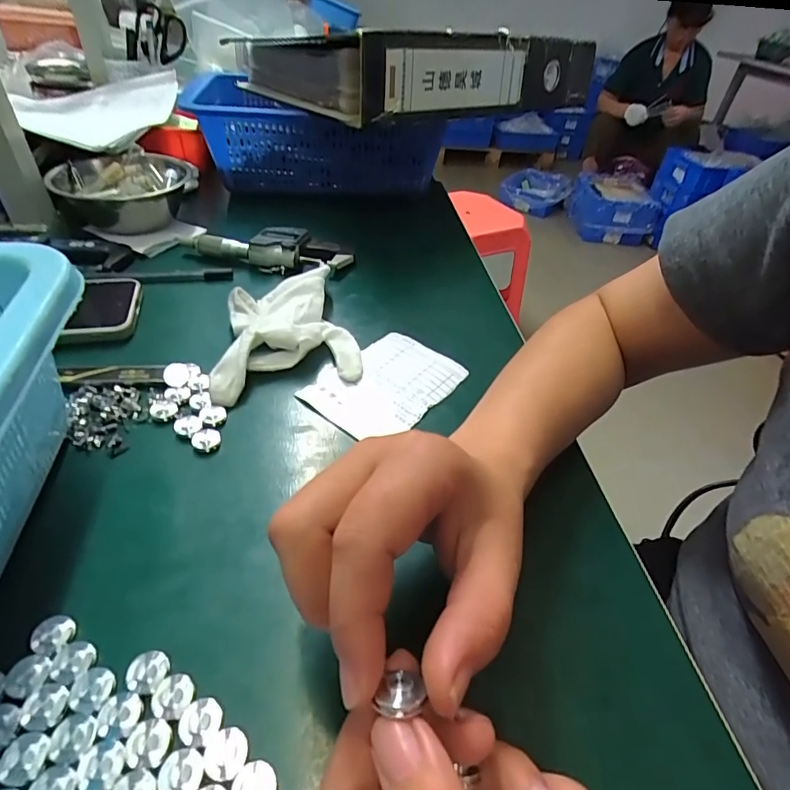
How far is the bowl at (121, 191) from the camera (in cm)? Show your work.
Endpoints: (51, 194), (197, 168)
Real size ≈ 14.9 cm
Apparent size = √((197 - 51)² + (194 - 168)²) = 148 px
Focal length ≈ 470 px
Depth = focal length · real size / apparent size = 470 · 14.9 / 148 = 47.3 cm
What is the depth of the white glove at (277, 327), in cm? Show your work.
Endpoints: (209, 376), (359, 347)
Real size ≈ 11.2 cm
Apparent size = √((359 - 209)² + (376 - 347)²) = 153 px
Depth = focal length · real size / apparent size = 470 · 11.2 / 153 = 34.4 cm
